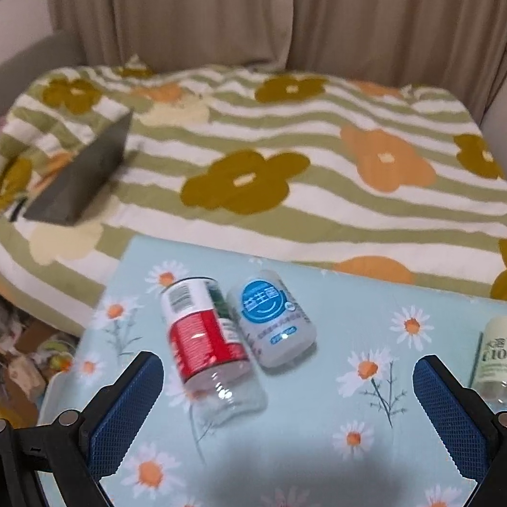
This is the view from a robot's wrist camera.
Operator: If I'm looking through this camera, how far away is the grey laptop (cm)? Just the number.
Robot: 59.6
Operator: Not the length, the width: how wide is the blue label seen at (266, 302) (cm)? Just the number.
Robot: 4.0
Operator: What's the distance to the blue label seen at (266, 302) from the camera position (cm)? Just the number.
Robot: 25.8
